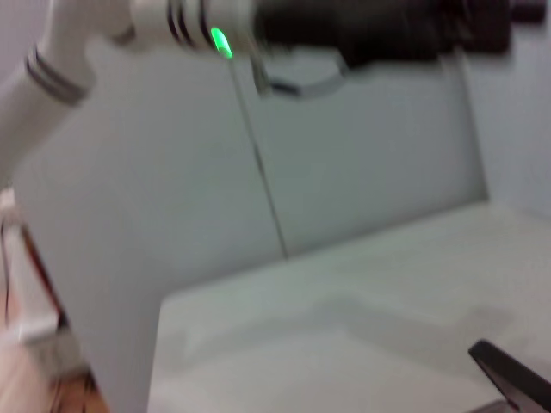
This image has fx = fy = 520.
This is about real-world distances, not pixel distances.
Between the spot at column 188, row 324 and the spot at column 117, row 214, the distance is 23 centimetres.
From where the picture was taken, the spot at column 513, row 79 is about 75 centimetres away.
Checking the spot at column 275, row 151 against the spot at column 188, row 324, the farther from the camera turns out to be the spot at column 275, row 151.
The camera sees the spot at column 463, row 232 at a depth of 77 centimetres.
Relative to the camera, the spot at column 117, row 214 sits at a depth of 82 centimetres.
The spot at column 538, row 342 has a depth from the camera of 49 centimetres.
